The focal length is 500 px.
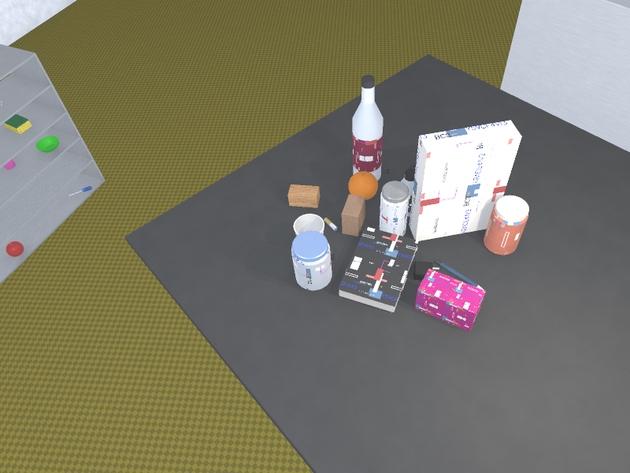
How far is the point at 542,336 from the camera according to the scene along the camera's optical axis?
1045mm

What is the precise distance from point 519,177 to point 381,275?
0.50 metres

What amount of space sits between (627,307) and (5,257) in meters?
2.46

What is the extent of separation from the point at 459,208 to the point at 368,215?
0.778 feet

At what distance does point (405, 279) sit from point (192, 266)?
51.0 cm

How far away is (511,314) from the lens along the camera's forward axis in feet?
3.55

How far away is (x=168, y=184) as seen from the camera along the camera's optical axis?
2582 mm

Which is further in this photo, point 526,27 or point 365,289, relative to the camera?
point 526,27

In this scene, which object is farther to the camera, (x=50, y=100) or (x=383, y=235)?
(x=50, y=100)

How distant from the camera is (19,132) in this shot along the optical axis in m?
2.19

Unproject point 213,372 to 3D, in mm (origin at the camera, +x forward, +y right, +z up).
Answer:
(1909, -384, -515)

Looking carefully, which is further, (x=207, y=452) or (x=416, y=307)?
(x=207, y=452)

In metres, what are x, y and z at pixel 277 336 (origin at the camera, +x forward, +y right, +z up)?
(1.090, -0.081, -0.216)

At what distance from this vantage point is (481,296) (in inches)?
40.48

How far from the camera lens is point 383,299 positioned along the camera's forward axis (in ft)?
3.59

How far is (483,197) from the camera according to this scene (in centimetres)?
113.9

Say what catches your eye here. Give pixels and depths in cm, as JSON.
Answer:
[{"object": "pen", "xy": [457, 274], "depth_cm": 114.5}, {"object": "box", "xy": [449, 299], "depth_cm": 102.8}, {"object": "block", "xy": [304, 195], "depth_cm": 129.1}, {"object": "jar", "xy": [312, 260], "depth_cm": 106.8}]

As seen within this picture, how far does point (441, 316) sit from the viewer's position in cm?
107.6
